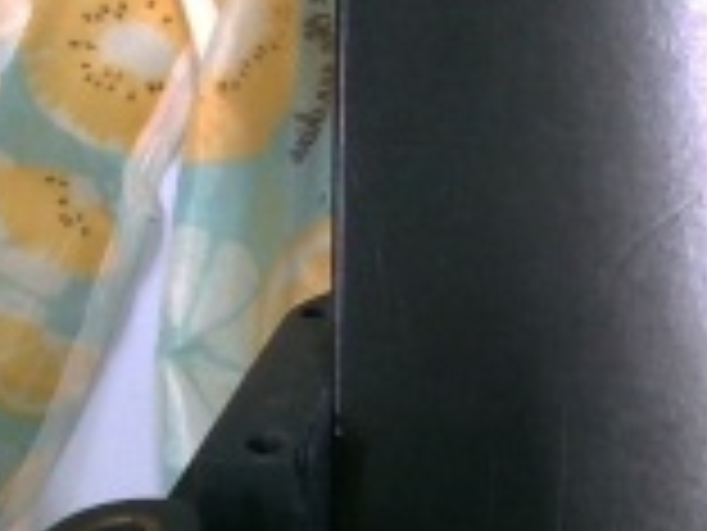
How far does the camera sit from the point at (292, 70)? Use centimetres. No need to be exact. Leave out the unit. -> 18
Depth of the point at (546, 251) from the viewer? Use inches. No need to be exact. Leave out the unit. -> 3
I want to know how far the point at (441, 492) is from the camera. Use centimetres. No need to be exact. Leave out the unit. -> 8
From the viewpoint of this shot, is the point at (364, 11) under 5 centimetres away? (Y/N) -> N.
